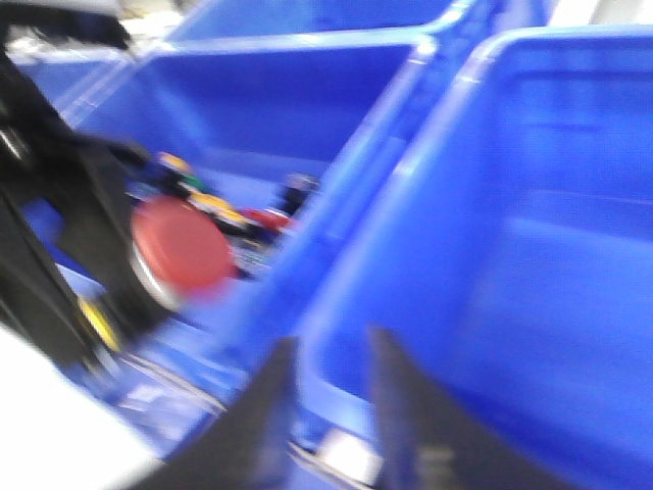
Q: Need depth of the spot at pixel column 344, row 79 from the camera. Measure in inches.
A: Close to 18.8 in.
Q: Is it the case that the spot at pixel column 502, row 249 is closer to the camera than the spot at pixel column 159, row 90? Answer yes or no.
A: yes
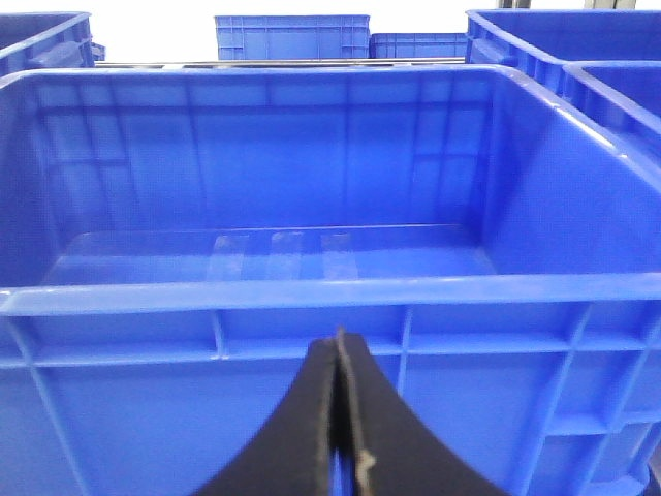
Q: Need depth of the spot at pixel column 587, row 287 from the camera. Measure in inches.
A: Close to 6.7 in.
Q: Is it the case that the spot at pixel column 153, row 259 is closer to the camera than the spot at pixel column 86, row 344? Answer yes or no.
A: no
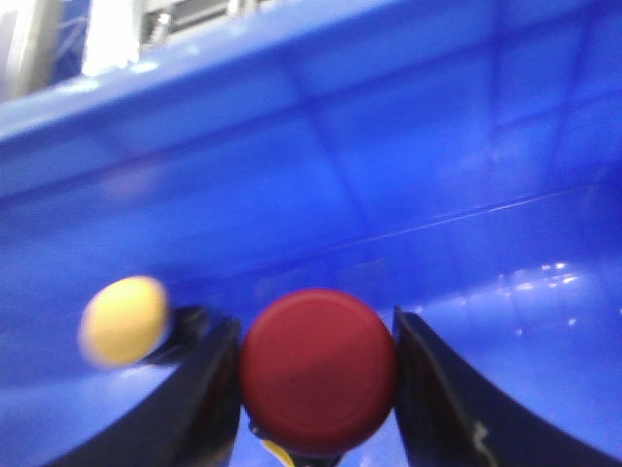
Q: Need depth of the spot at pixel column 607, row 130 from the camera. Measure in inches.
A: Close to 7.3 in.
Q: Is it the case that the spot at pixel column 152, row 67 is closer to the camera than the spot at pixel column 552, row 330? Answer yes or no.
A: yes
